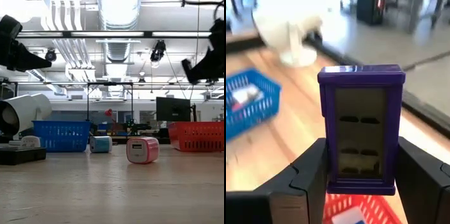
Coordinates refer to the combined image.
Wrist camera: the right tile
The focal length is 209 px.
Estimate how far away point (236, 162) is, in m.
0.312
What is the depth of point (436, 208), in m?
0.062
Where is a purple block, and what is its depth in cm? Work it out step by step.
Position in the image: (361, 125)
Endpoints: (361, 66), (361, 194)
Apparent size = 194 - 66 = 128 px
Physical size ≈ 6.2 cm
Depth = focal length * physical size / apparent size = 209 * 6.2 / 128 = 10.1 cm
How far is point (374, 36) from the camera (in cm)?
299.2
